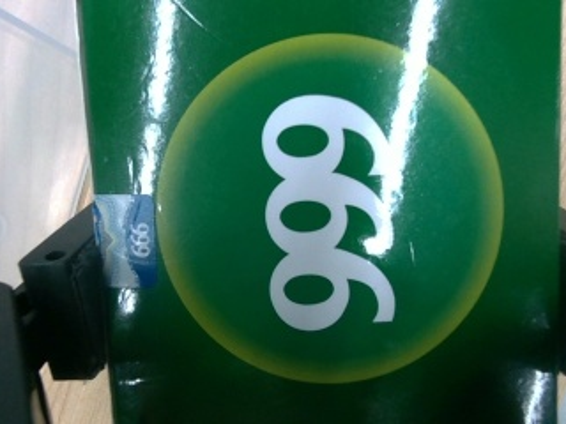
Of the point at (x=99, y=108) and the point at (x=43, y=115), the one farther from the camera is the point at (x=43, y=115).
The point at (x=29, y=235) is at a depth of 0.141 meters.
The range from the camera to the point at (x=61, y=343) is 0.073 meters.
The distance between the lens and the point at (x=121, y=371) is 0.076 meters.
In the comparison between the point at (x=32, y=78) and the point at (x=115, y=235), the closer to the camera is the point at (x=115, y=235).
